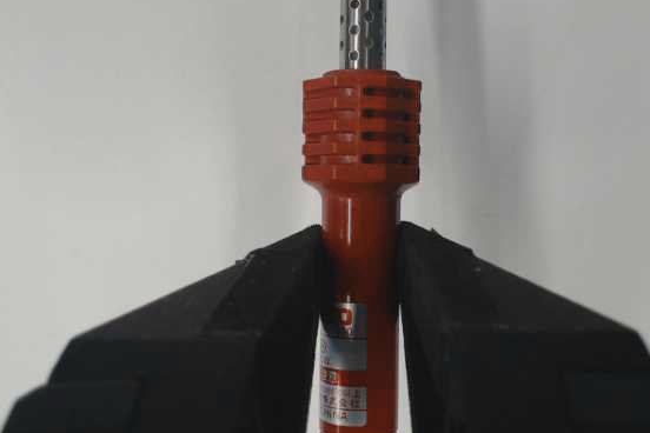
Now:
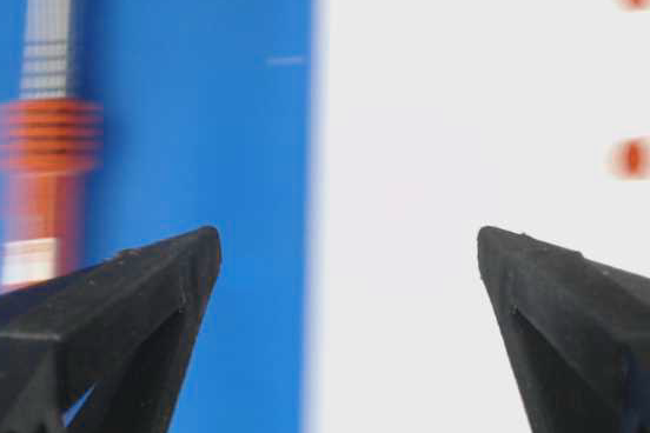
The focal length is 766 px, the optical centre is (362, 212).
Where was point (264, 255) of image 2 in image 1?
out of view
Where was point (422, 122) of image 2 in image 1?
out of view
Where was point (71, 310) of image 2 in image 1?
on the gripper
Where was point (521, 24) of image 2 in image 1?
out of view
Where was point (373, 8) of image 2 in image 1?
out of view
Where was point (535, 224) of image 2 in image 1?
out of view
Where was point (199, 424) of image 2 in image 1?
out of view
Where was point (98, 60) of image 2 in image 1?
out of view
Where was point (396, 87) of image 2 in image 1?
out of view
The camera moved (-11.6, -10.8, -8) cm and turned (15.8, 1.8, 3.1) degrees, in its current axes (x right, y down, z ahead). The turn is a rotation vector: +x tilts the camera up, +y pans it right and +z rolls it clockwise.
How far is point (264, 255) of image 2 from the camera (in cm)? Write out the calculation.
Same point in image 1: out of view, so can't triangulate
Depth ≈ 28.7 cm
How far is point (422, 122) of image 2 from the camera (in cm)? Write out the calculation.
Same point in image 1: out of view, so can't triangulate
Depth ≈ 29.3 cm
